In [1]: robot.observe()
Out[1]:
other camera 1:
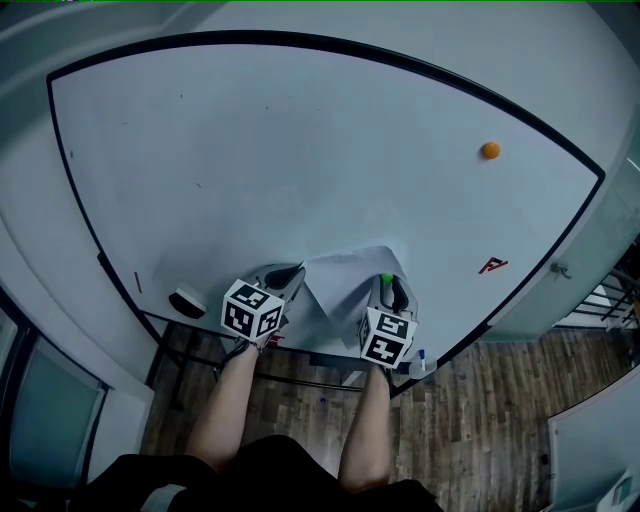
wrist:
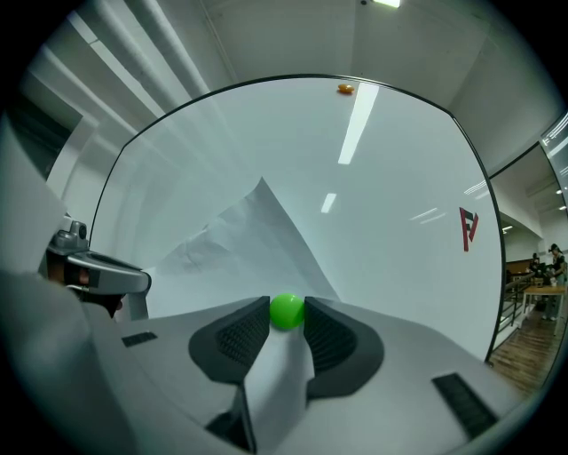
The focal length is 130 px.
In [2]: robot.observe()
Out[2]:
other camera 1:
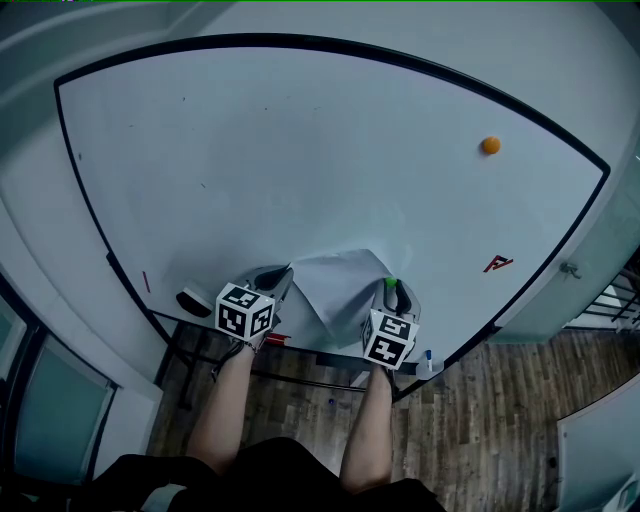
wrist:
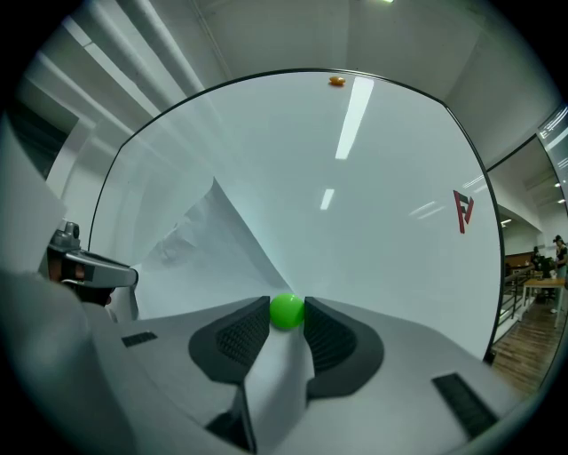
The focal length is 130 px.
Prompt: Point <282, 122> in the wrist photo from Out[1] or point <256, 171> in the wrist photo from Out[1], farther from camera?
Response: Point <282, 122> in the wrist photo from Out[1]

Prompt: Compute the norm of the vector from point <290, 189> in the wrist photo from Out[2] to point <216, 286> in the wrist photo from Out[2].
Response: Approx. 5 inches

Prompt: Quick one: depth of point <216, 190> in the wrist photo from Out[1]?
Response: Approx. 6 inches

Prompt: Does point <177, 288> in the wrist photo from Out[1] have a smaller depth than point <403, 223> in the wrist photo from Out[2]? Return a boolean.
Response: False

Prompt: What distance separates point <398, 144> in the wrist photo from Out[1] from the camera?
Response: Approx. 5 inches

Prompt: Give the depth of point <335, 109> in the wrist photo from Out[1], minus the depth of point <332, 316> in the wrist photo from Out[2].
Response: 4 inches

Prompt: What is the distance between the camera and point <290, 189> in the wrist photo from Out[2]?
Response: Approx. 5 inches

